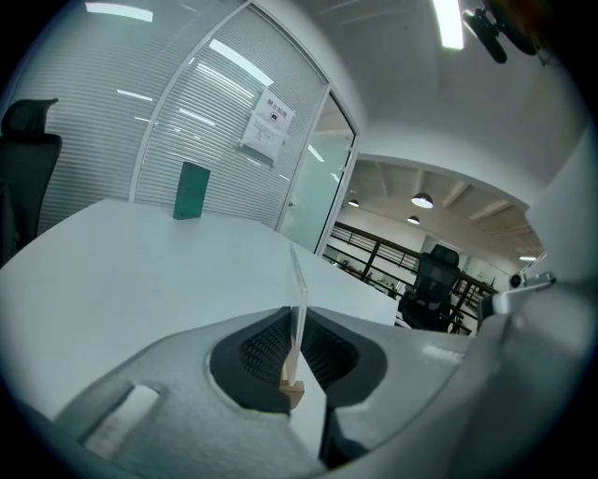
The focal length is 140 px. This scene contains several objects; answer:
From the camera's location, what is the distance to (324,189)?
5.999 ft

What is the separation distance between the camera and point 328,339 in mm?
69

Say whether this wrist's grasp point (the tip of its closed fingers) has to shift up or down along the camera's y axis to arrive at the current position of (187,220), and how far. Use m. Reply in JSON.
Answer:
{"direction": "up", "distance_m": 0.132}

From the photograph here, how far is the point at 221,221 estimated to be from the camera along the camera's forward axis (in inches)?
30.03

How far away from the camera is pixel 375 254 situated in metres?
1.788

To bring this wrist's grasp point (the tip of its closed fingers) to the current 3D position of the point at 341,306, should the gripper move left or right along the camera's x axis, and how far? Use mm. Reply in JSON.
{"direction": "right", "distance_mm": 111}

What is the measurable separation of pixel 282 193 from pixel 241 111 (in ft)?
2.383

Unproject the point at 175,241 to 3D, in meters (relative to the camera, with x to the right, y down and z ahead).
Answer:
(-0.373, 0.014, 0.356)

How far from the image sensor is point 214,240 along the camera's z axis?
0.477m

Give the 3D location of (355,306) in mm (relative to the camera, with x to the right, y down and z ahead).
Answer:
(167, 196, 359)

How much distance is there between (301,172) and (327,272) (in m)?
1.159

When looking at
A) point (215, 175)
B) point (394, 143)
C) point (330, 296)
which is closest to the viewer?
point (330, 296)

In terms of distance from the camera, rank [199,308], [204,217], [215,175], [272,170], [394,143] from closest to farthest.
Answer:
[199,308], [204,217], [215,175], [272,170], [394,143]

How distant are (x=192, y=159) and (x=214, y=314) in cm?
87.6

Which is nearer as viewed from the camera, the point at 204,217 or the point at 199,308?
the point at 199,308

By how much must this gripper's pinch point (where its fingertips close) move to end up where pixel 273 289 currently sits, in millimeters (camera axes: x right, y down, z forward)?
(-64, 74, 219)

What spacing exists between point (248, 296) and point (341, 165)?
7.087ft

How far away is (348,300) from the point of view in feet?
1.245

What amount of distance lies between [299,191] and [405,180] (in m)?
4.206

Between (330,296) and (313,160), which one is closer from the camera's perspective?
(330,296)

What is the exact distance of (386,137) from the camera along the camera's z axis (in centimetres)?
167.2

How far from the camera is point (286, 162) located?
45.05 inches

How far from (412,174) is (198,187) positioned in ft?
16.302

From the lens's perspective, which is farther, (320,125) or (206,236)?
(320,125)

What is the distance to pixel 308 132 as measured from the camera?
1167 mm

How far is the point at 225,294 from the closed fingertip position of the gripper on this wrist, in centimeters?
21.8

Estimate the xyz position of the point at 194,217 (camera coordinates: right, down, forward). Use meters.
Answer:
(-0.525, -0.102, 0.634)
